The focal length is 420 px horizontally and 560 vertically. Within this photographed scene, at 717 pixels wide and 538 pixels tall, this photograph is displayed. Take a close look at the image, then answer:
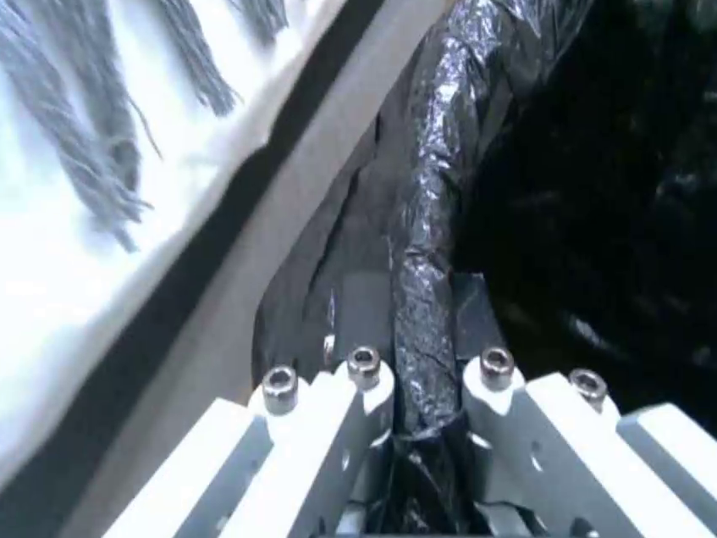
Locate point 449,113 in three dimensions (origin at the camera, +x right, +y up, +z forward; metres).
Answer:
(0.026, 0.033, 0.116)

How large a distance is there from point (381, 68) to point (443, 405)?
605 mm

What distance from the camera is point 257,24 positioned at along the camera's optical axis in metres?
0.29

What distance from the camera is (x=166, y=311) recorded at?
1.142 ft

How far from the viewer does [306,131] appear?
0.50 metres

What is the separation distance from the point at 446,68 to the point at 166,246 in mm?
220

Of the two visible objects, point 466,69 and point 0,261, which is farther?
point 0,261

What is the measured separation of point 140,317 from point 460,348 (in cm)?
29.8

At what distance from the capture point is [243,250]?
429 mm

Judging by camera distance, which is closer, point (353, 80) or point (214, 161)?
point (214, 161)

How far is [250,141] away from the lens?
1.046 ft

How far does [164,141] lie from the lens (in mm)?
244

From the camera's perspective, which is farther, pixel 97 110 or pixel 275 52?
pixel 275 52

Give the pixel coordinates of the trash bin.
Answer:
[609,178]

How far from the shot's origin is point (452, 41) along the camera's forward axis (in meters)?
0.12

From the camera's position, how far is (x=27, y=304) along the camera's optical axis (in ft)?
0.70

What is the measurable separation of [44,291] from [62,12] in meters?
0.10

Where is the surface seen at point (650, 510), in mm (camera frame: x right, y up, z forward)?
(42, -26, 57)
